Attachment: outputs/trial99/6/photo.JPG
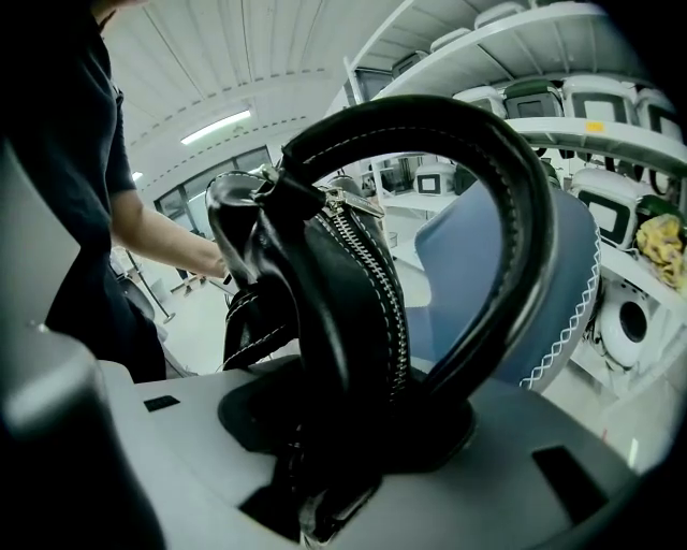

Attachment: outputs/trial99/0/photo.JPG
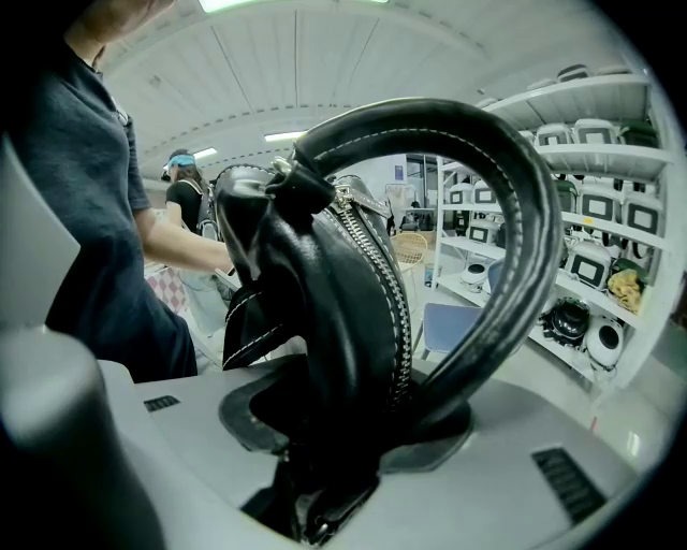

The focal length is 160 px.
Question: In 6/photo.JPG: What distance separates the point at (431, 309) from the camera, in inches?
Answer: 17.4

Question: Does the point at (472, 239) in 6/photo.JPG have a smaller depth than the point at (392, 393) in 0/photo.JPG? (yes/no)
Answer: no

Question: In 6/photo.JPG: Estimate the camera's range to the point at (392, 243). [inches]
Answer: 62.3

